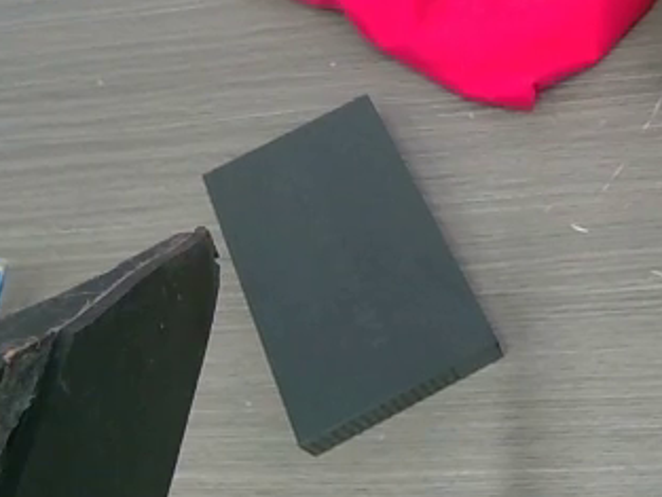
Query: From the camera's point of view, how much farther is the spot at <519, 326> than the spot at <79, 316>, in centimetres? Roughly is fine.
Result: 29 cm
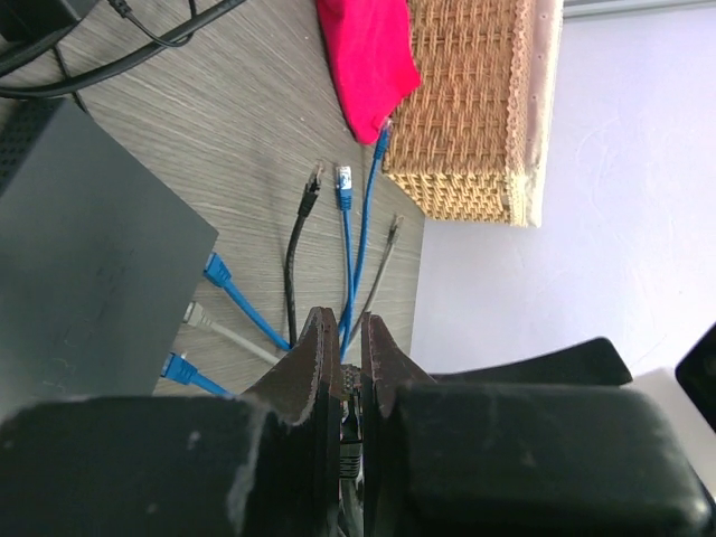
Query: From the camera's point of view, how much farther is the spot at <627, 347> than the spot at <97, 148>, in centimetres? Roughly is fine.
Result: 48 cm
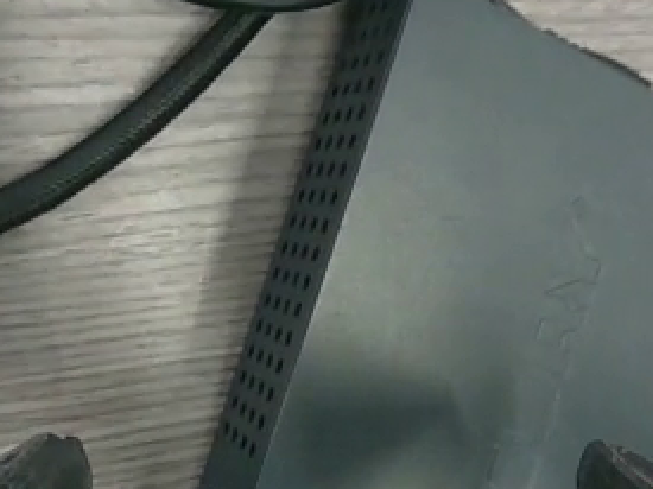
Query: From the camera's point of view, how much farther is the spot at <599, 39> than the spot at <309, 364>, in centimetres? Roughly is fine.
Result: 5 cm
